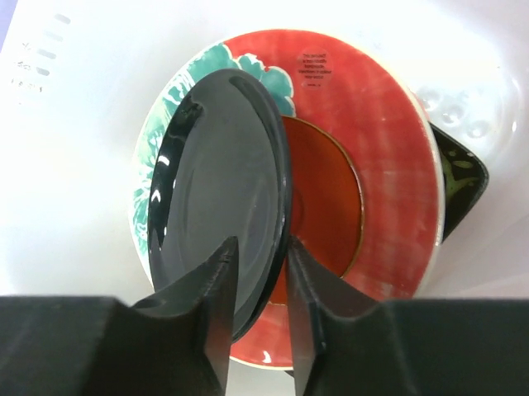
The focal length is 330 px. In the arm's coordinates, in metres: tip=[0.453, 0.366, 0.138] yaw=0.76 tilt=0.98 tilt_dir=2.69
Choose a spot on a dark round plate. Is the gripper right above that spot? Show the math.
Dark round plate: pixel (221, 186)
Going straight down, the gripper lands at: (261, 243)
Error right in the picture ≈ -0.033 m
Error up in the picture ≈ 0.028 m
Picture right, in the arm's axes = (cos(yaw), sin(yaw)) = (cos(0.76), sin(0.76)) = (0.725, 0.689)
Picture up, in the arm's axes = (-sin(yaw), cos(yaw)) = (-0.689, 0.725)
Move = error right * picture right + error up * picture up = -0.033 * (0.725, 0.689) + 0.028 * (-0.689, 0.725) = (-0.043, -0.002) m
New position = tip + move = (0.453, 0.366) + (-0.043, -0.002) = (0.410, 0.364) m
Distance to move = sqrt((-0.043)^2 + (-0.002)^2) = 0.043 m
Lined up (within 0.02 m)? 0.043 >= 0.02, so no
